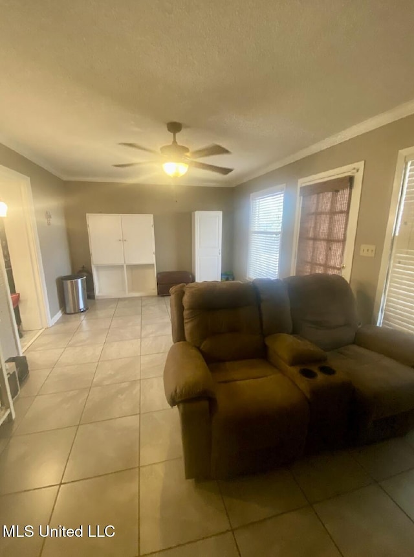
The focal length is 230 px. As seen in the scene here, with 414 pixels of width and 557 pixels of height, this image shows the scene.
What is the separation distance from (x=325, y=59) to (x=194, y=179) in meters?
3.62

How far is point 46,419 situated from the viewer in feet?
5.88

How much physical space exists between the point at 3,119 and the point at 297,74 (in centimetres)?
257

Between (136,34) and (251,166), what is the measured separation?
2.92m

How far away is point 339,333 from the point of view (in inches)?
81.4

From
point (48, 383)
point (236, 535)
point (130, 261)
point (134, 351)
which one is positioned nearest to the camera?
point (236, 535)

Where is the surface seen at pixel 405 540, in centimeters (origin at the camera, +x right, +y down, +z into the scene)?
(93, 123, 110)

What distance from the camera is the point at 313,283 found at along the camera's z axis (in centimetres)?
215

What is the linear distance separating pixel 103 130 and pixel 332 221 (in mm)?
2672

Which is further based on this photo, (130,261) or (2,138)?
(130,261)

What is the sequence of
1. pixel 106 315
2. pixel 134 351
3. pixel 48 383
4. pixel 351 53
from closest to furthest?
1. pixel 351 53
2. pixel 48 383
3. pixel 134 351
4. pixel 106 315

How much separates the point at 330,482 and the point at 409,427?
29.2 inches

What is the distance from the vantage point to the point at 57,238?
162 inches

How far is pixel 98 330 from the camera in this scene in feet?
11.0

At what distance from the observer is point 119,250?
4.69 meters

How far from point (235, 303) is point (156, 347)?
4.69 feet

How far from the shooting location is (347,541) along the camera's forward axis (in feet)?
3.61

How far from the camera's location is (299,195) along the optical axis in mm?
3180

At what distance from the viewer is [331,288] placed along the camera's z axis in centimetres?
215

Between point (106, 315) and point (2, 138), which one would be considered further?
point (106, 315)

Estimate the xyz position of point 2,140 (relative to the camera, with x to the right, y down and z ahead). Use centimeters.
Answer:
(-224, -151, 258)

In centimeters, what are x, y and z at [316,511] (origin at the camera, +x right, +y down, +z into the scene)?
(57, 121, 122)
